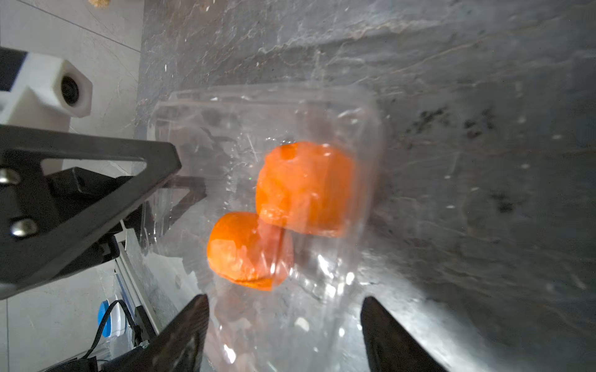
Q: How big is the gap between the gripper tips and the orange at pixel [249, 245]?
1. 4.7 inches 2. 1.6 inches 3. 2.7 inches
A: 2
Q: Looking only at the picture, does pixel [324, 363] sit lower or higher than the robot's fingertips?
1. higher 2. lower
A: 2
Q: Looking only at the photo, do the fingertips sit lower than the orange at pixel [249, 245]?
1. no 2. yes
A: 2
